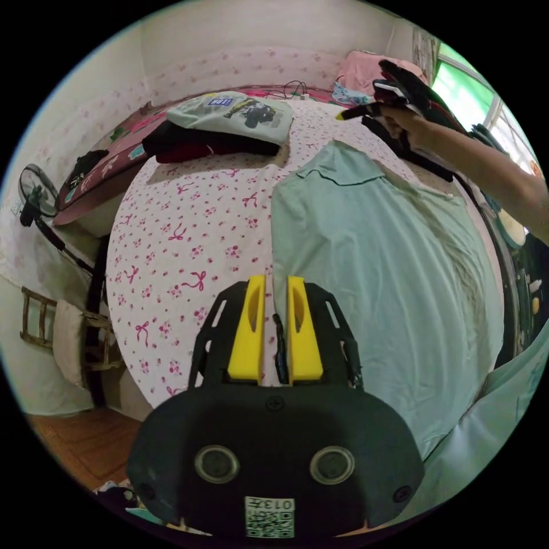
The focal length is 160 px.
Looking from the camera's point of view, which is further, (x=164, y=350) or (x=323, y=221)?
(x=323, y=221)

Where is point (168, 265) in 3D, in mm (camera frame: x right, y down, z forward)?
(-158, -18, 201)

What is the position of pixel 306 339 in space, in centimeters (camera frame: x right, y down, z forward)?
(1.4, 3.0, 7.4)

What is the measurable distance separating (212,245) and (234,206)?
0.250 ft

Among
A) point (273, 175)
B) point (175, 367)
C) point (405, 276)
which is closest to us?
point (175, 367)

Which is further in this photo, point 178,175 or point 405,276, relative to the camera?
point 178,175

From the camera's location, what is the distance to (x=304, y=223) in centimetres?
22.5

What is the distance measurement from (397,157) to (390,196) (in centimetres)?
29.9

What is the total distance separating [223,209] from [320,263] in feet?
0.562

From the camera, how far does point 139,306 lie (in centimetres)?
17.9

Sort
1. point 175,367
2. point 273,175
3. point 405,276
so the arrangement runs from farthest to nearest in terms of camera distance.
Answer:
point 273,175 > point 405,276 > point 175,367

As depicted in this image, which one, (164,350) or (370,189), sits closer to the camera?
(164,350)

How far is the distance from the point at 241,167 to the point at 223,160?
0.186ft

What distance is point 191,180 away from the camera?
262 millimetres

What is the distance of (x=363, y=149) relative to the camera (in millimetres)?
343

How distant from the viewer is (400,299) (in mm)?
193

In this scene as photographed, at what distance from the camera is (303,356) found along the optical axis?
2.64 inches

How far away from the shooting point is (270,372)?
163mm

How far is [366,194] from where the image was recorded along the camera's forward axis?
258mm

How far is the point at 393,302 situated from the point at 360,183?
238 mm

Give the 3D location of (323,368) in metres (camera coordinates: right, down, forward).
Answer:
(0.020, 0.039, 0.062)

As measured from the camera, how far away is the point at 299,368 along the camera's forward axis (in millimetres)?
62

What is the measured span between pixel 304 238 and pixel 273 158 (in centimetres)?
21.0
